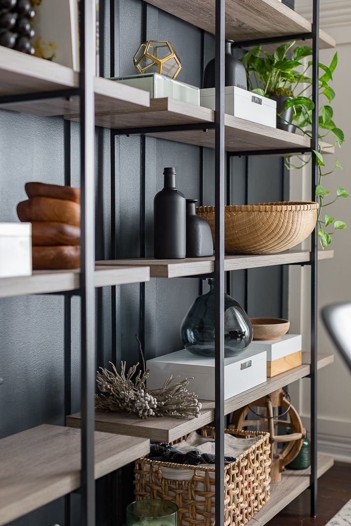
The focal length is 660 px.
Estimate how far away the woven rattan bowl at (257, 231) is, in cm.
213.1
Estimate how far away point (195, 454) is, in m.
2.014
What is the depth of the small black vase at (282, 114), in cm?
254.5
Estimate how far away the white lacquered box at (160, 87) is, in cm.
169.1
